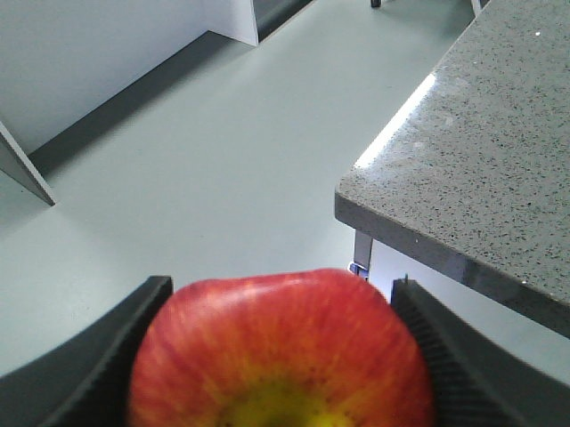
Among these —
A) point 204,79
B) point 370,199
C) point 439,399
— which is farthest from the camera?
point 204,79

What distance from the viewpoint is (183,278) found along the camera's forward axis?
131.8cm

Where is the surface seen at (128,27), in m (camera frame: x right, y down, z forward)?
(-0.655, -0.720, 1.863)

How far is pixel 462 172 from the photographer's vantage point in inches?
15.50

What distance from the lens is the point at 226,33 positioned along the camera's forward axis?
218.7 centimetres

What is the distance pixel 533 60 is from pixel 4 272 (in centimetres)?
151.0

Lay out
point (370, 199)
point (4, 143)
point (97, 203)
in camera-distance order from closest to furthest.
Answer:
point (370, 199) < point (4, 143) < point (97, 203)

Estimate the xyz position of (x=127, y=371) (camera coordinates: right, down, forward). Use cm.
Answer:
(-3.0, 3.3, 8.4)

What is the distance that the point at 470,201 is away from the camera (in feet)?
1.220

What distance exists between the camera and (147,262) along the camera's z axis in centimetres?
136.7

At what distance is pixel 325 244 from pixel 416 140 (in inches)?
37.55

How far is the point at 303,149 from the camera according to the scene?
64.14 inches

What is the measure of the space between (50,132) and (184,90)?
56.3 cm

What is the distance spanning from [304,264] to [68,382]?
1.255 metres

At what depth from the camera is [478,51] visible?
0.514m

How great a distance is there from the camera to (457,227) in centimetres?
35.6

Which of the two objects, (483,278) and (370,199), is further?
(370,199)

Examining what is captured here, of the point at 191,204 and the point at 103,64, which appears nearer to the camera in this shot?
the point at 191,204

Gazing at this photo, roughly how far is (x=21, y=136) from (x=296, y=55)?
1180 mm

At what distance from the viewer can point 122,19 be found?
1.825 meters

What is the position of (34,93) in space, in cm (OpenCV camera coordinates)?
(-92.8, -38.8, 164.6)

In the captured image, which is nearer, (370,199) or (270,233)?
(370,199)

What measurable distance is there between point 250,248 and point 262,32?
3.984 ft
